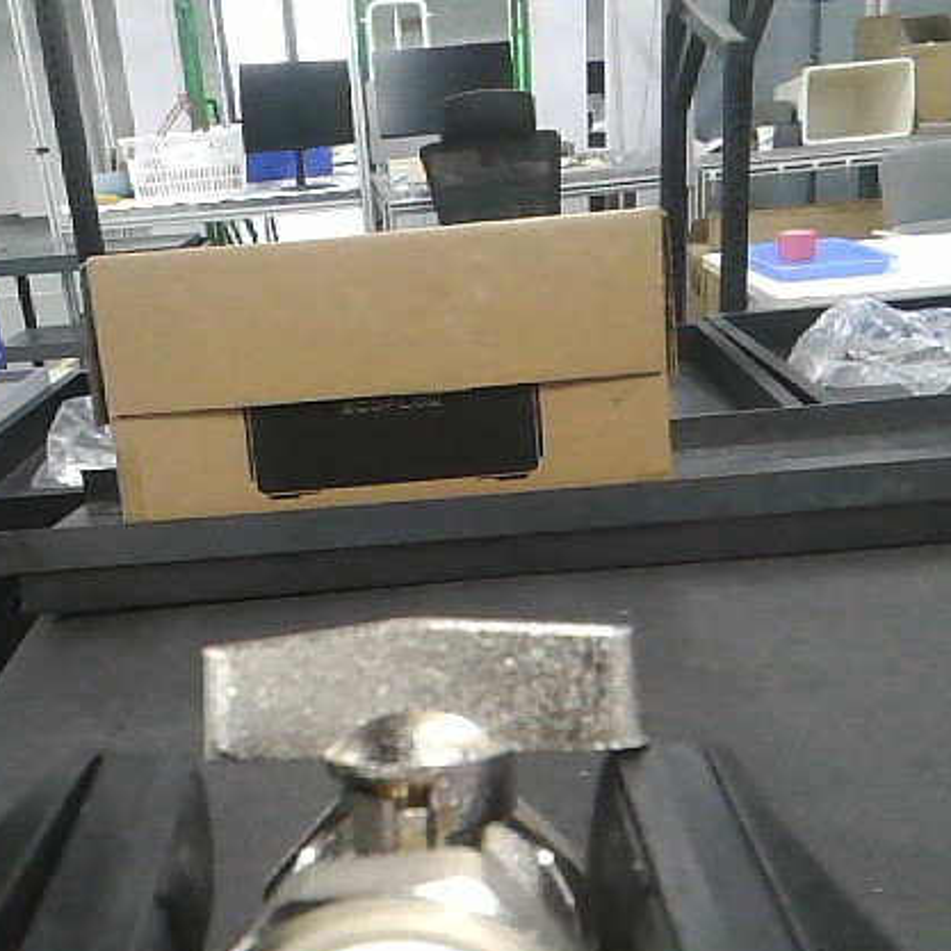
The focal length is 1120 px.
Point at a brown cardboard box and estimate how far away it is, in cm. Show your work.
Position in the image: (242, 354)
Opposite edges: (108, 389), (671, 343)
Size in the image = sqrt((671 - 108)^2 + (389 - 343)^2) = 565 px
Physical size ≈ 44.6 cm
Depth = focal length * physical size / size in the image = 1120 * 44.6 / 565 = 88.4 cm
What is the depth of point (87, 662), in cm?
87.3
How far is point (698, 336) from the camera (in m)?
1.756
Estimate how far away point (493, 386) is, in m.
0.898
